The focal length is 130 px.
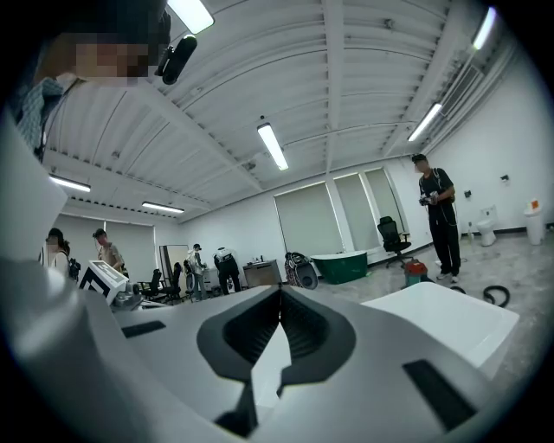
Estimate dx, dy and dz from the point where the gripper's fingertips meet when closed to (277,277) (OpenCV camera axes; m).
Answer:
(-0.039, 1.372, 2.987)

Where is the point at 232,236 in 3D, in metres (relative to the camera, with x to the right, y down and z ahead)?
(-1.429, 0.499, 3.824)

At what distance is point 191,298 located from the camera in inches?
116.78

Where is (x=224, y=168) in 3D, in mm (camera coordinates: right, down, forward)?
(-1136, -1085, 2488)

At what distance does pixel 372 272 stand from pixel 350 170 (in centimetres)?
269.3

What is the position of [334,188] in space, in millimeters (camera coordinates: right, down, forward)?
(1505, -876, 3335)

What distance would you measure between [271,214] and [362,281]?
275.1 centimetres

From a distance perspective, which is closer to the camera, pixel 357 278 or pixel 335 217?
pixel 357 278

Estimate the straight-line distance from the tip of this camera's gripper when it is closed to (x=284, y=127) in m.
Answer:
2.411

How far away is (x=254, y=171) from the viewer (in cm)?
295.5

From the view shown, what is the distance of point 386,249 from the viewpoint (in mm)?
2430

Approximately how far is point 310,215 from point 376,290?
232.1 cm

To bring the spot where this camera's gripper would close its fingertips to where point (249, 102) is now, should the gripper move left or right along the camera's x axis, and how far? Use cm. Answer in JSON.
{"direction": "left", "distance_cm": 38.1}

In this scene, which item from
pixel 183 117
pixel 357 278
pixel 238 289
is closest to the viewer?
pixel 183 117

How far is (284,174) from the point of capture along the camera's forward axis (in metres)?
3.389

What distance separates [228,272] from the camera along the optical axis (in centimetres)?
293.6

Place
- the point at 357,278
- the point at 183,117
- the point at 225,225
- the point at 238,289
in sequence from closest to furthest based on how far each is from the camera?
the point at 183,117 → the point at 357,278 → the point at 238,289 → the point at 225,225

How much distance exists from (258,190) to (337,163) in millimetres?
2250

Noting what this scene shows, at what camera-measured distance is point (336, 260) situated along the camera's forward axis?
247.6cm

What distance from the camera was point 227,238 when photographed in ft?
12.653

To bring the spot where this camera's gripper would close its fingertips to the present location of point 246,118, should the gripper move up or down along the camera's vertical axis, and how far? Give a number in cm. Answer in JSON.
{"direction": "up", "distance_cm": 152.9}

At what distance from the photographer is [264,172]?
3092 millimetres

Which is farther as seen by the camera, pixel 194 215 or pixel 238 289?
pixel 194 215

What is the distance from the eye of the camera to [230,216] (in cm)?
392.6

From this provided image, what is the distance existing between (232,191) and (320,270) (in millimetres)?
3132

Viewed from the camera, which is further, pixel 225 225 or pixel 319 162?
pixel 225 225

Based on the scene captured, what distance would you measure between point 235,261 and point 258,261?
2.154ft
